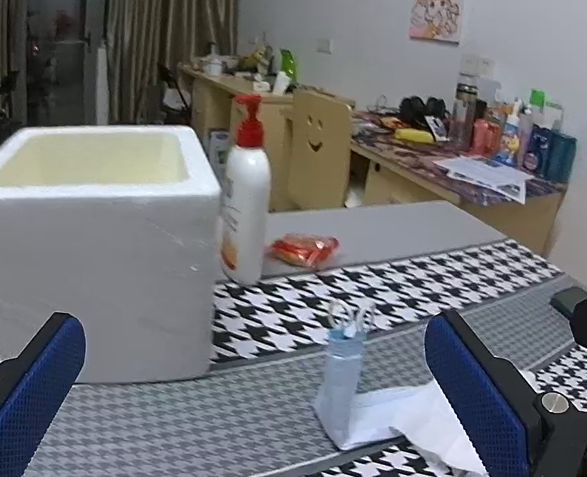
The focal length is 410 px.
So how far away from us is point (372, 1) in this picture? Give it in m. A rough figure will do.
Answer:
Approx. 1.8 metres.
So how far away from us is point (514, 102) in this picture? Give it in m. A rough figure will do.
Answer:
Approx. 1.2 metres.
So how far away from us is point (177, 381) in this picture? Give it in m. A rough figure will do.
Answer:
Approx. 0.3 metres.
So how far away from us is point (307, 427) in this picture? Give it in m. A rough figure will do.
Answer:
Approx. 0.3 metres.
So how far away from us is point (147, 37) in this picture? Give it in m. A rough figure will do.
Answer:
Approx. 3.2 metres.
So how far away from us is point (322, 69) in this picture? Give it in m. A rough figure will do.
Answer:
Approx. 2.3 metres.
